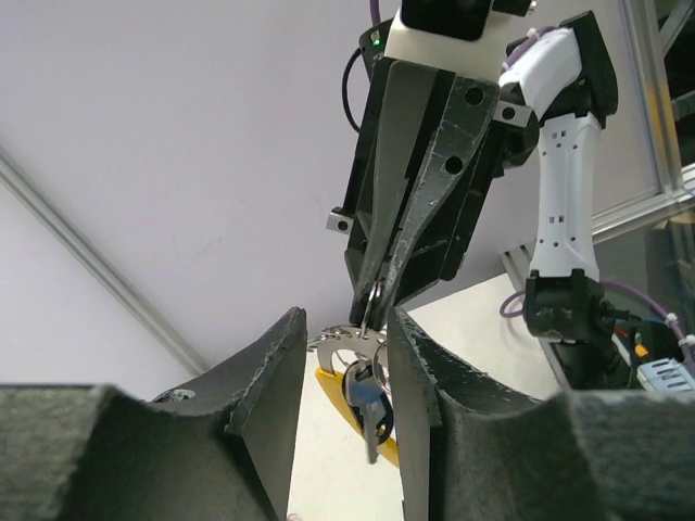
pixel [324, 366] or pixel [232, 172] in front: pixel [324, 366]
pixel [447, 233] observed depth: 216 millimeters
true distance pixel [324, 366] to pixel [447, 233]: 92 millimeters
